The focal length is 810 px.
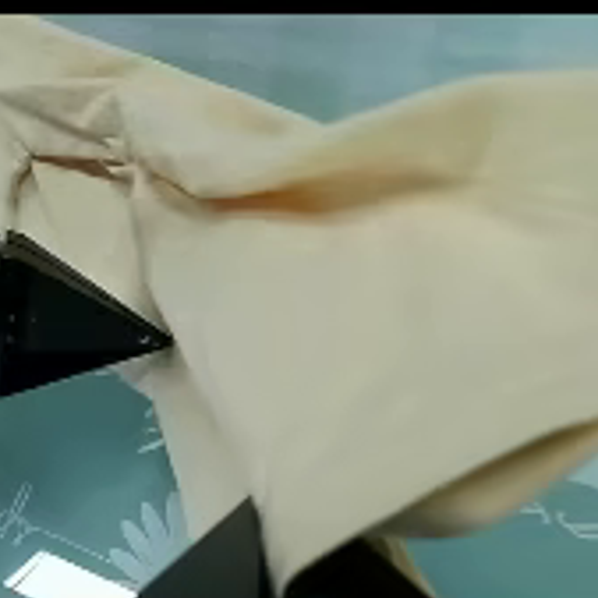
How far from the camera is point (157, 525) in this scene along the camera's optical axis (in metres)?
0.46

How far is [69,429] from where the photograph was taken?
482mm

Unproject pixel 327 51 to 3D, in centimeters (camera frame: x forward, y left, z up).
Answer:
(38.6, -1.3, 11.5)

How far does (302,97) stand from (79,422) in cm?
23.2

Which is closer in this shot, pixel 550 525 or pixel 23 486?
pixel 550 525

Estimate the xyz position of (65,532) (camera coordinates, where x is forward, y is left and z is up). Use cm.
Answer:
(48.9, 14.5, -14.5)

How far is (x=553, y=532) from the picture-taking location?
0.35 meters

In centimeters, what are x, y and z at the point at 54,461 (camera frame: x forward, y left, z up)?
(48.9, 15.0, -10.0)

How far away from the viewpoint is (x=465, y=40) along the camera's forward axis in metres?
0.36

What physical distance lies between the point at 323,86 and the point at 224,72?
0.06m

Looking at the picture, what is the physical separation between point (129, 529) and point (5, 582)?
11.7 centimetres

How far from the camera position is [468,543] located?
1.223 feet

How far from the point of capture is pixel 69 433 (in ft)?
1.58

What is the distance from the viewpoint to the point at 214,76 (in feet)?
1.36

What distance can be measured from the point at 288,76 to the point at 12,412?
0.27 meters

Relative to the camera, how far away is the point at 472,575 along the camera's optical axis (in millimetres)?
372

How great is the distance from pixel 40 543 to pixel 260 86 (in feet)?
1.02

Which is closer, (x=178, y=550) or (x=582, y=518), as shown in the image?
(x=582, y=518)

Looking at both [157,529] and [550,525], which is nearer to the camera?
[550,525]

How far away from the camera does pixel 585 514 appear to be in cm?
34.9

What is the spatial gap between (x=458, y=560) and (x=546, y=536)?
0.04 metres
